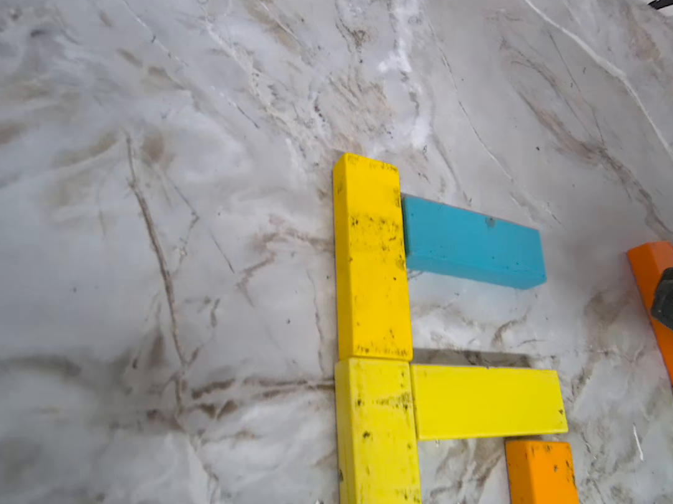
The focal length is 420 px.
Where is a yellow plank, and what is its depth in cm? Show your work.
Pixel: (374, 391)
Endpoints: (340, 494), (420, 487)
Apparent size = sqrt((420 - 340)^2 + (494 - 487)^2) = 80 px
True size: about 3.1 cm
Depth = focal length * true size / apparent size = 420 * 3.1 / 80 = 16.3 cm
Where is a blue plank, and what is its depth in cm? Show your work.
Pixel: (465, 244)
Endpoints: (467, 278), (478, 213)
Apparent size = sqrt((478 - 467)^2 + (278 - 213)^2) = 66 px
True size: about 3.3 cm
Depth = focal length * true size / apparent size = 420 * 3.3 / 66 = 21.0 cm
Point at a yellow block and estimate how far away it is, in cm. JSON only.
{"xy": [469, 402], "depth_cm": 18.5}
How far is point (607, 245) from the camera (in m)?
0.283
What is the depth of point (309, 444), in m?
0.167
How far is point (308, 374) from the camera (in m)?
0.174
